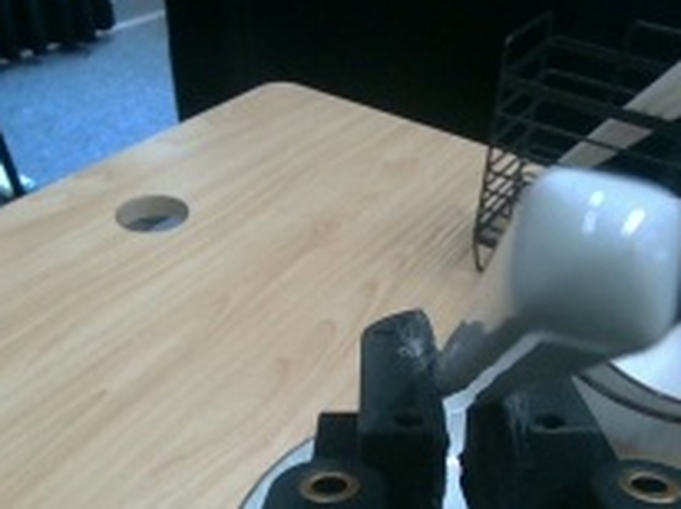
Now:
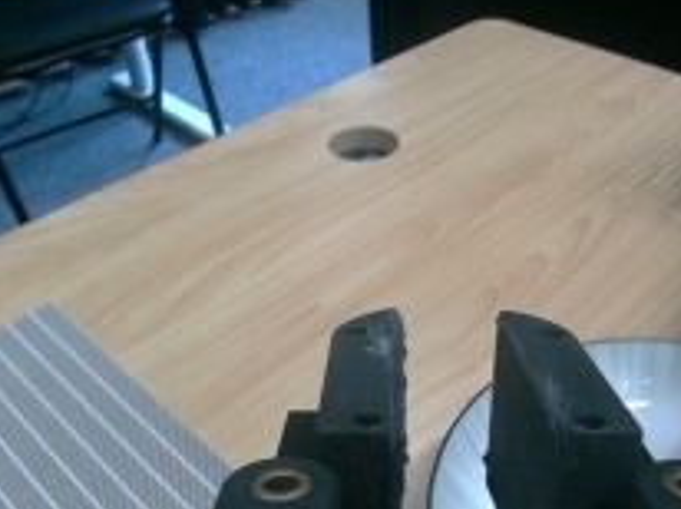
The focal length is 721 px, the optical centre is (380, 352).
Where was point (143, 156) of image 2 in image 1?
out of view
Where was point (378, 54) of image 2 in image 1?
[181, 108]
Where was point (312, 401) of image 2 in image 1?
[99, 496]
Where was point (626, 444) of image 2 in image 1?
on the gripper
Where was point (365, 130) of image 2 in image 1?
[153, 199]
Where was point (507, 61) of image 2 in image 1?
[296, 124]
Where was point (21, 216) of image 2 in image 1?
out of view
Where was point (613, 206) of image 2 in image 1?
[398, 267]
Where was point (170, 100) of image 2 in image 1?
out of view
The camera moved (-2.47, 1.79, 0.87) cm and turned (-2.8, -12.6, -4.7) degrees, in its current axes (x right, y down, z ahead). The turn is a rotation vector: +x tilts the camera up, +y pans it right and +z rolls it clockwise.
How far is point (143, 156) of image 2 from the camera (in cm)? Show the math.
Match in image 1: out of view, so can't triangulate
Depth ≈ 169.6 cm
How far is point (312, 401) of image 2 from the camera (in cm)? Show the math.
Match in image 1: (99, 496)
Lens distortion: small
Corrected for the turn = (99, 496) rotated by (2.8, 12.6, 4.7) degrees = (263, 437)
Parallax in x = 263 − 312 = -49 px
Pixels from centre = 263 − 380 = -117 px
Depth = (focal length × move right − pixels from centre × move ahead) / parallax = (721 × (-2.47) − (-117) × 0.87) / (-49) = (-1780.87 − (-101.79)) / (-49) = -1679.08 / (-49) = 34.3 cm
